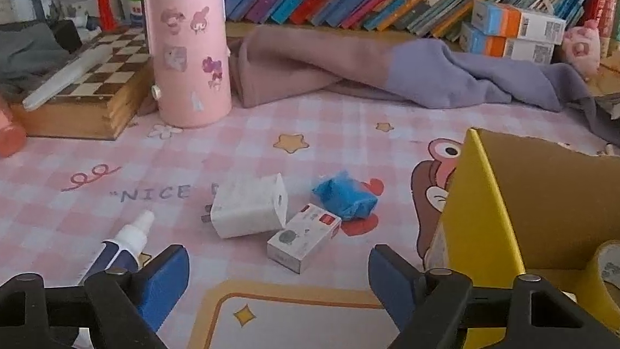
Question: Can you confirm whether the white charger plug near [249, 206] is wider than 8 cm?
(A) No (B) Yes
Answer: A

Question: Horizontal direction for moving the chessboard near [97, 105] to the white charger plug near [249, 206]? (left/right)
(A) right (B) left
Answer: A

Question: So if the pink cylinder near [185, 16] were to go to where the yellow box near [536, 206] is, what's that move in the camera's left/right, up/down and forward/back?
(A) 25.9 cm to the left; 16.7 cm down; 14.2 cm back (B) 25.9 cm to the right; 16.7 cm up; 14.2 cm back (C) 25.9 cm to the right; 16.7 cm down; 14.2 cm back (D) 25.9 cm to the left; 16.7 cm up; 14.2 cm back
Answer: C

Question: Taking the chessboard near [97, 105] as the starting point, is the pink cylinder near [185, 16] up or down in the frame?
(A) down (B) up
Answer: B

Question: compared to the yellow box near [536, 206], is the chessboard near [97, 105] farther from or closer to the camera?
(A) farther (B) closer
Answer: A

